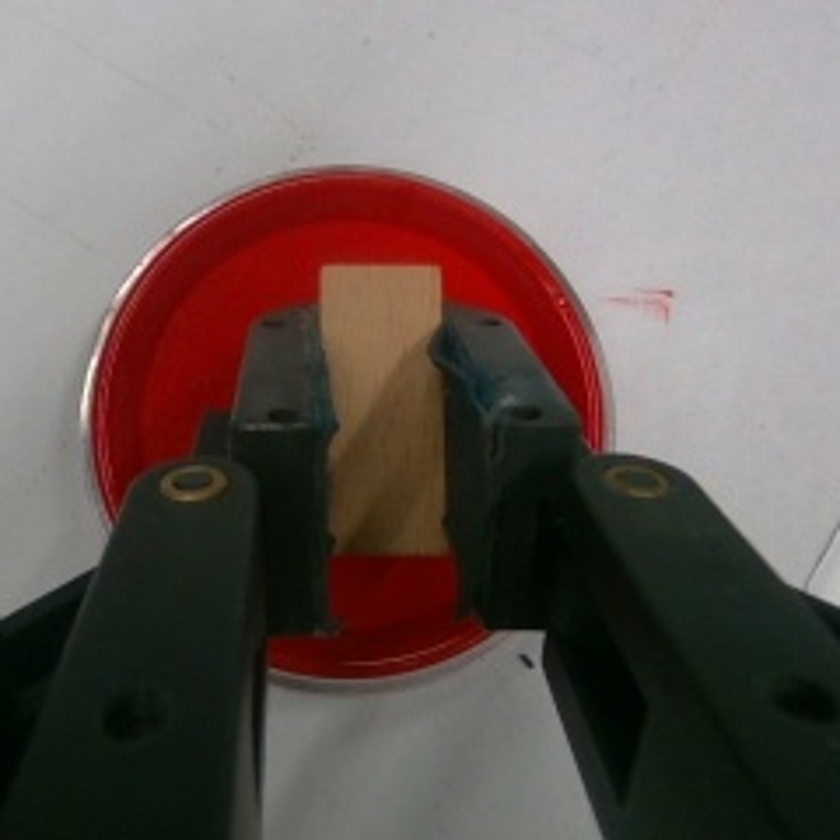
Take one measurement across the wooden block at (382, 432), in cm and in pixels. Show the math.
Actual size: about 3.8 cm
Endpoints: (380, 263), (385, 554)
Size in the image = sqrt((385 - 380)^2 + (554 - 263)^2) = 291 px
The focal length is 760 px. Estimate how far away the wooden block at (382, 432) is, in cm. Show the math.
Distance from the camera = focal length * actual size / size in the image = 760 * 3.8 / 291 = 9.9 cm
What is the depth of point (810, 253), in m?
0.131
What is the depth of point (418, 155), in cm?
13.3
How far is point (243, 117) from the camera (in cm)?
13.4
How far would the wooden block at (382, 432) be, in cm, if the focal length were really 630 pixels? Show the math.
Distance from the camera = focal length * actual size / size in the image = 630 * 3.8 / 291 = 8.2 cm
